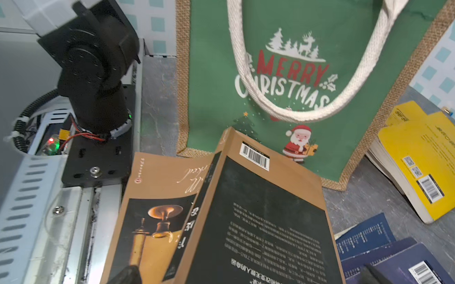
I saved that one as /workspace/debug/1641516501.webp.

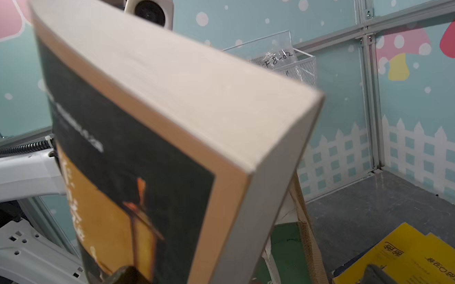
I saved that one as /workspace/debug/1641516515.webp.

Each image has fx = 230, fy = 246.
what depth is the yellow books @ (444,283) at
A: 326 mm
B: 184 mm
A
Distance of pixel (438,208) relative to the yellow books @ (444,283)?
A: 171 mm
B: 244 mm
B
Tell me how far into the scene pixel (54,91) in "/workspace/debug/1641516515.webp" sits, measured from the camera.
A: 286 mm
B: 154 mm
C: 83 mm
C
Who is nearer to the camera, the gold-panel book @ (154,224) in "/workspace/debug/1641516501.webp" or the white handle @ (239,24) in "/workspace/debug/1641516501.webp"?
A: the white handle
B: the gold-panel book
A
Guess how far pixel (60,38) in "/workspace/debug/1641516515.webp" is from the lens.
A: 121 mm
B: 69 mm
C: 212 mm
B
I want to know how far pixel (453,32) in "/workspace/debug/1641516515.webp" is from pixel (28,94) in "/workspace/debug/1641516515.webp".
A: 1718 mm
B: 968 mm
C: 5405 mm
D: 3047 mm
B
